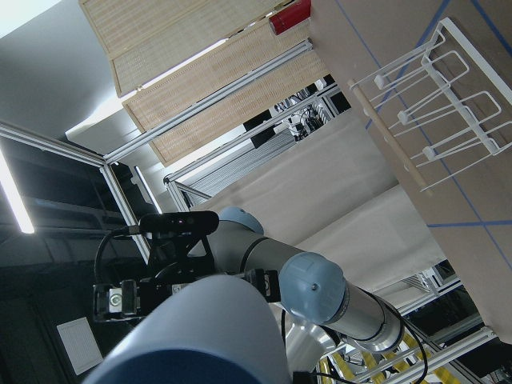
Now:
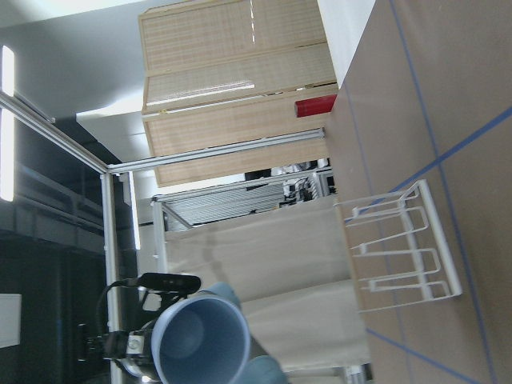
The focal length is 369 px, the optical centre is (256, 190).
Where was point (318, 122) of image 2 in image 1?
[300, 35]
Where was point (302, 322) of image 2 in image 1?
[355, 248]
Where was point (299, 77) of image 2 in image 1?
[265, 1]
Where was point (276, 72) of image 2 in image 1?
[239, 3]
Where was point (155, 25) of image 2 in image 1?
[98, 2]
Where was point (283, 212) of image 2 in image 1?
[298, 147]
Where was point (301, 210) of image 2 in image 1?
[316, 139]
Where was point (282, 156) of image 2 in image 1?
[276, 91]
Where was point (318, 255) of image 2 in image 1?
[349, 177]
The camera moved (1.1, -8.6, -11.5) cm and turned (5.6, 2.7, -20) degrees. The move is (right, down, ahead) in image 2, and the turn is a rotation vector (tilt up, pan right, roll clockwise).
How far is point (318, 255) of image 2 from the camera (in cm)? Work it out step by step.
In image 1: (349, 177)
Lens distortion: small
Corrected for the turn = (349, 177) rotated by (-5.6, -2.7, 20) degrees = (324, 242)
Parallax in y = 242 - 255 = -13 px
Pixels from centre = 242 - 190 = 52 px
Depth = (focal length × move down - pixels from centre × move ahead) / parallax = (369 × (-8.6) - 52 × (-11.5)) / (-13) = (-3173.4 - (-598)) / (-13) = -2575.4 / (-13) = 198.1 cm
